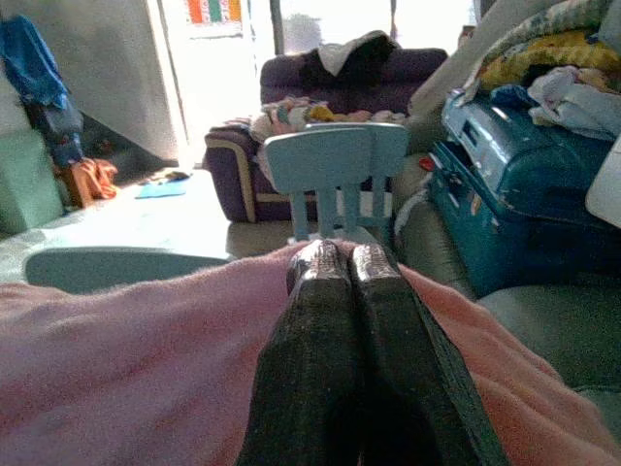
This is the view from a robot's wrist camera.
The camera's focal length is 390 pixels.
Farther one, the spot at pixel [420, 204] or the spot at pixel [375, 269]? Answer: the spot at pixel [420, 204]
Farther one, the spot at pixel [180, 360] or the spot at pixel [367, 282]? Answer: the spot at pixel [180, 360]
Farther one, the spot at pixel [287, 185] or the spot at pixel [483, 174]? Answer: the spot at pixel [287, 185]
From this vantage point, how far off is the spot at pixel [502, 205]? Answer: 25 inches
